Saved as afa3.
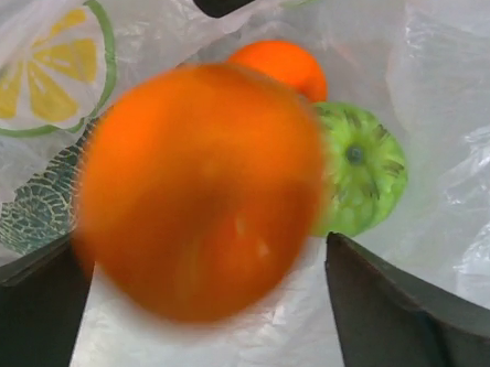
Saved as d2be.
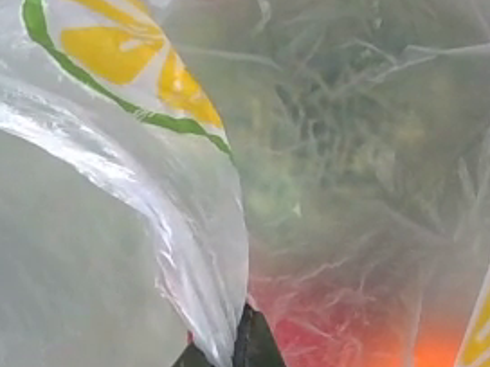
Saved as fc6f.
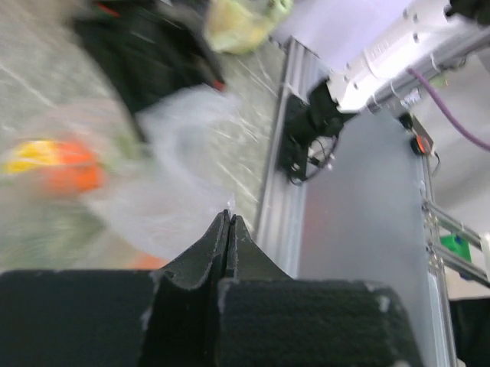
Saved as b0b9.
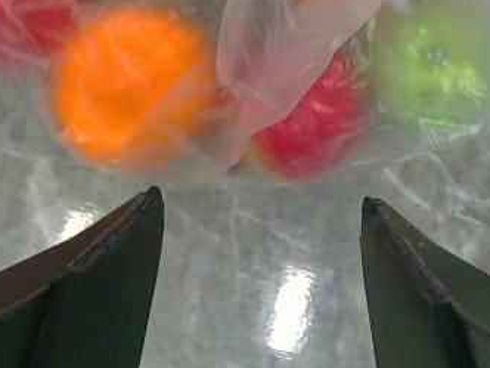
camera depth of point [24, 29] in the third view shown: 40.3 centimeters
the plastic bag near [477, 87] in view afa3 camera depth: 35.3 centimeters
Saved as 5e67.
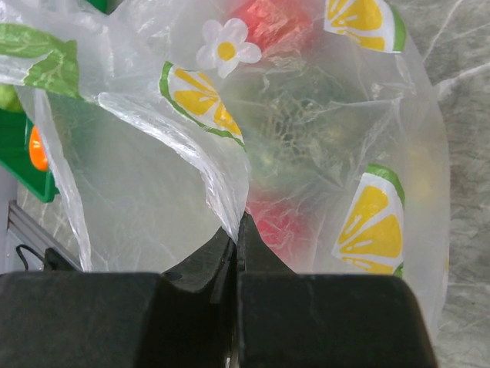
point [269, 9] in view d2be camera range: 31.9 centimeters
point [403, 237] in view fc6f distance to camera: 72.1 centimeters
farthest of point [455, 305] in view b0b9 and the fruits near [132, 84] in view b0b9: The fruits near [132, 84] in view b0b9
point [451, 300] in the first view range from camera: 9.0 centimeters
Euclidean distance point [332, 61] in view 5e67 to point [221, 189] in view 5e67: 22.1 centimeters
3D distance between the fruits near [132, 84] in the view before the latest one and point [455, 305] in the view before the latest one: 20.0 centimeters
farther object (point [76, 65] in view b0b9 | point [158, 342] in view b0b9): Point [158, 342] in view b0b9
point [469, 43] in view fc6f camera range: 57.9 centimeters
